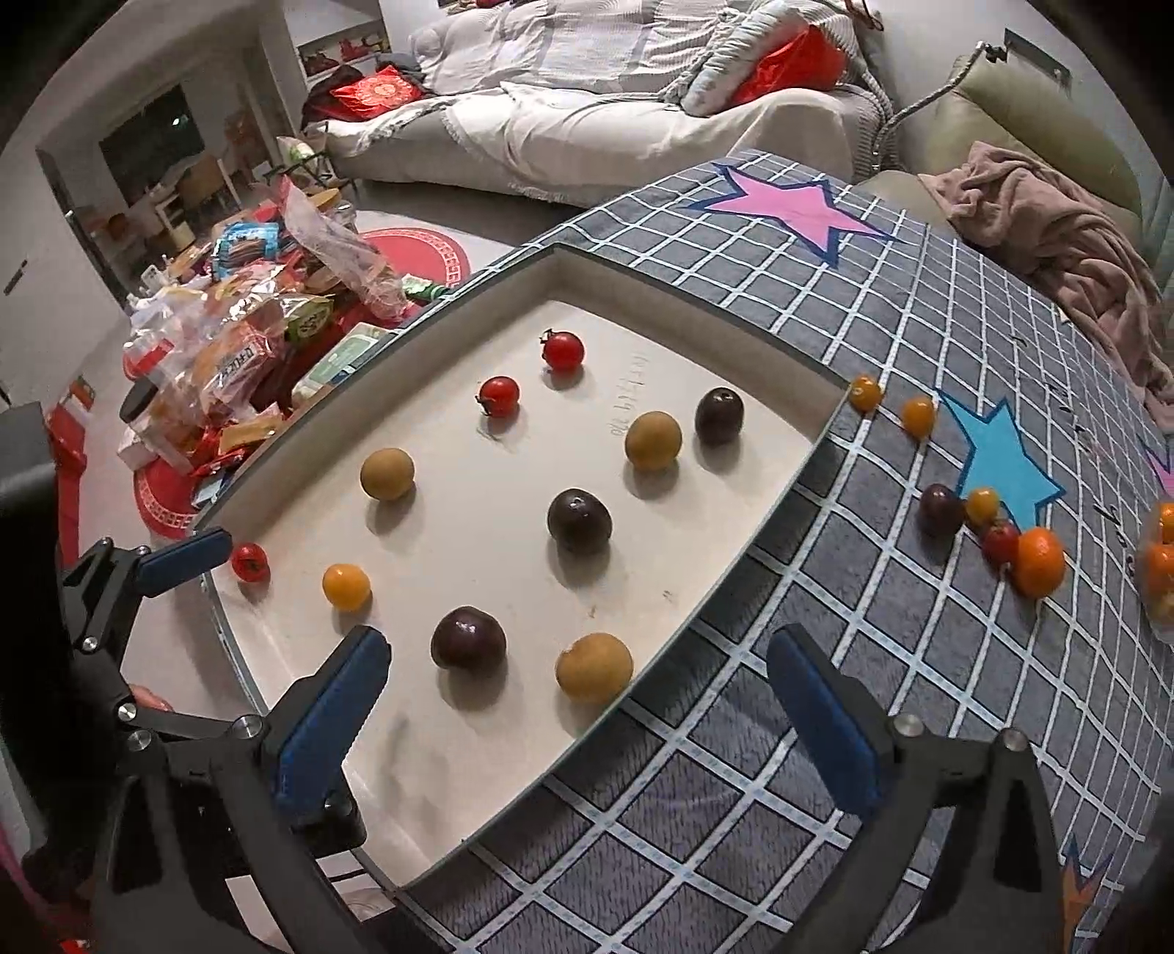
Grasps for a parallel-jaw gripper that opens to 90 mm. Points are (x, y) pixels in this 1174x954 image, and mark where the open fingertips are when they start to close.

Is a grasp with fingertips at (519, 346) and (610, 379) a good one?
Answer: Yes

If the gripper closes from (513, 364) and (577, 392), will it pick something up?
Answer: No

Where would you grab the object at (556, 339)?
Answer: [[521, 338], [610, 387]]

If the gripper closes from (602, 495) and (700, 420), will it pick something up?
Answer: No

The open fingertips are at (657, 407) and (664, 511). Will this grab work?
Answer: Yes

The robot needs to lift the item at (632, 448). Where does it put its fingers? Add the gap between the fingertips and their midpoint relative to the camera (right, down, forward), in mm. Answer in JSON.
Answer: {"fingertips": [[603, 450], [699, 461]], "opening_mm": 45, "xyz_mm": [35, -22, 208]}

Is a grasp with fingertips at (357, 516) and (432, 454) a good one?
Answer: Yes

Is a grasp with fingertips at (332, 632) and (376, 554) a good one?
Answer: Yes

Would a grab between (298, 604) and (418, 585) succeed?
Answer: Yes

